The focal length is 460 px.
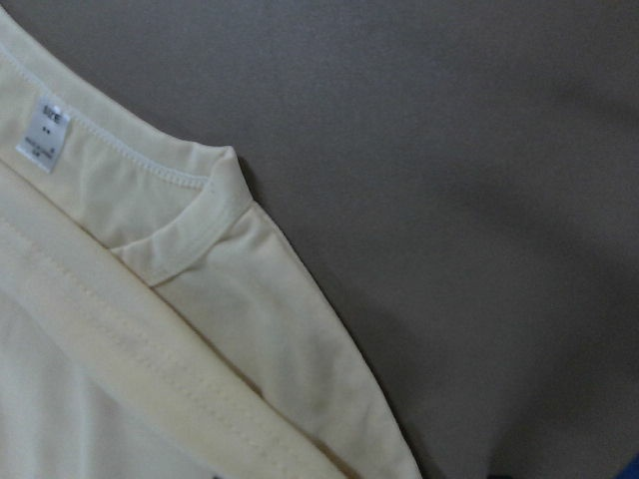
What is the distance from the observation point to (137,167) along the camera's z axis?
0.637ft

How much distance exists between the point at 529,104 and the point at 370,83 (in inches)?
2.07

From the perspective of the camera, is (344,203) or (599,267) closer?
(599,267)

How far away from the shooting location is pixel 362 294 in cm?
16.5

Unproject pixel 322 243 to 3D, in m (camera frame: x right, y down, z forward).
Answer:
(0.001, 0.002, 0.170)

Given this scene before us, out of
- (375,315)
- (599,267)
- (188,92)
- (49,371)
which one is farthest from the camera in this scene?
(49,371)

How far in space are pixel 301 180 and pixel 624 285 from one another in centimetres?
11.0

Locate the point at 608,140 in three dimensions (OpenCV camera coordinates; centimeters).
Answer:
(8.7, -3.0, 14.0)

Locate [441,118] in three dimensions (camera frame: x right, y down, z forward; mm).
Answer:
(41, -40, 155)

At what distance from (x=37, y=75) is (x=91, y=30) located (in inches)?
1.40

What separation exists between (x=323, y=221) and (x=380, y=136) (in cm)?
3.6

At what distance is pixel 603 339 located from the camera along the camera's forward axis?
0.14m

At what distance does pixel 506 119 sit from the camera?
0.15m

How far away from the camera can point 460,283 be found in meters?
0.15

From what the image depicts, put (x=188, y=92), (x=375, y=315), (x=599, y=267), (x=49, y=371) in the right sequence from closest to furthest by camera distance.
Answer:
(x=599, y=267) → (x=375, y=315) → (x=188, y=92) → (x=49, y=371)

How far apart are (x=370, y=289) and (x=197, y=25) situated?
124 mm

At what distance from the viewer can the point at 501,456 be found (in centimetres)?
15.2

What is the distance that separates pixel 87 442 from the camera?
0.661 feet

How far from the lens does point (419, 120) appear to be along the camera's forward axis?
0.16m

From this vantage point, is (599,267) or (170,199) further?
(170,199)

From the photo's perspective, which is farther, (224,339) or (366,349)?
(224,339)

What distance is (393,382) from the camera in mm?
163
